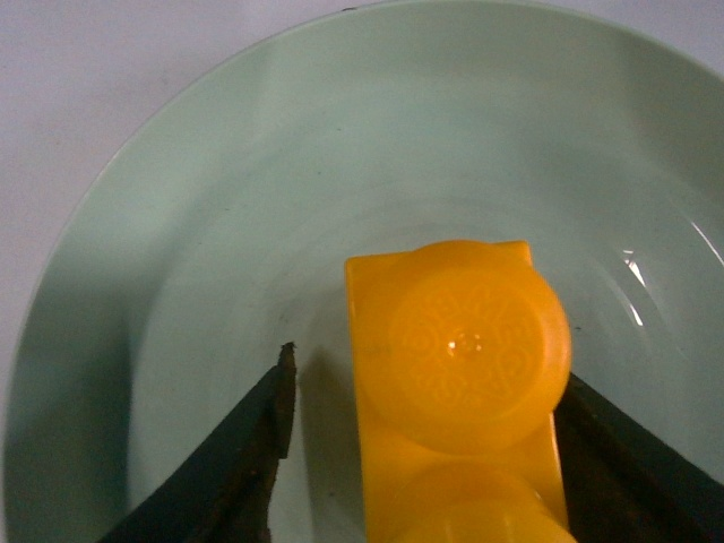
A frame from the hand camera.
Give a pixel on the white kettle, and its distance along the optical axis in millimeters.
This image doesn't seem to have a white kettle in it.
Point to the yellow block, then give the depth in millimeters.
458,386, 63mm
